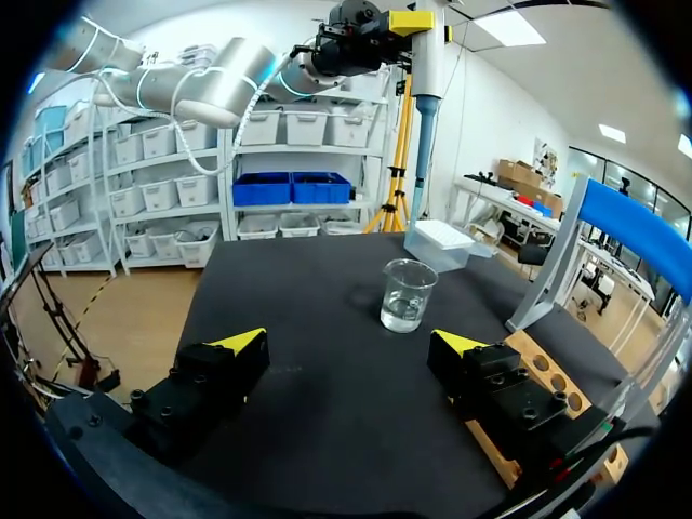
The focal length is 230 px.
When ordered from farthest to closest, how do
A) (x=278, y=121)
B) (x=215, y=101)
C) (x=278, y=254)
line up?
(x=278, y=121), (x=278, y=254), (x=215, y=101)

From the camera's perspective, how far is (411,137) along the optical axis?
84.05 inches

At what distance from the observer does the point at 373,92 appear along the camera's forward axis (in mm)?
1367

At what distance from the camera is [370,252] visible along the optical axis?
49.5cm

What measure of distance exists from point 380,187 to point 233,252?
1.443 metres

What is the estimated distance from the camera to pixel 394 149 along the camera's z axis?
1.803 metres

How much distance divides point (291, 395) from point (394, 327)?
0.514 ft

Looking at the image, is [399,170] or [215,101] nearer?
[215,101]

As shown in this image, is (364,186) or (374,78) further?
(364,186)

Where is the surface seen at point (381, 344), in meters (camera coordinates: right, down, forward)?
(0.038, 0.116, 0.270)

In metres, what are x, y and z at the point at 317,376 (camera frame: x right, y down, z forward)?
(-0.036, 0.134, 0.218)

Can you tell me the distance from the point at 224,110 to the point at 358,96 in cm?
143.4

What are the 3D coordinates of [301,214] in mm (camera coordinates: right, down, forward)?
(-446, -342, 2008)

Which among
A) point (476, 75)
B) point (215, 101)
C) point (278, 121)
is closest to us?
point (215, 101)

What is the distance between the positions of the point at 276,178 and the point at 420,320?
191.0 centimetres

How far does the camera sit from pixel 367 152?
155.5 cm

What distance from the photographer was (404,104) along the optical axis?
4.368 feet

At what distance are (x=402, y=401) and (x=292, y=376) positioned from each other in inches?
4.72

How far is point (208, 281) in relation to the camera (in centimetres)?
33.7

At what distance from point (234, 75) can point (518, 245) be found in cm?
348.3

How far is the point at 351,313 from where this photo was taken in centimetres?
31.9

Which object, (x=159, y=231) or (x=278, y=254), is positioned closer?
(x=278, y=254)

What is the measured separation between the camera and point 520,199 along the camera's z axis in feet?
5.387
